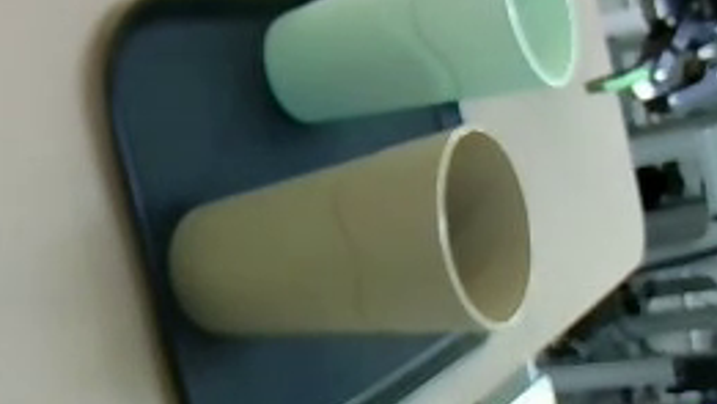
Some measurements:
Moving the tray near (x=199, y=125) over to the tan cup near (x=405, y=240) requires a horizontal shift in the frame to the right.
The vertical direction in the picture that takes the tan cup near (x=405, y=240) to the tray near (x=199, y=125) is up.
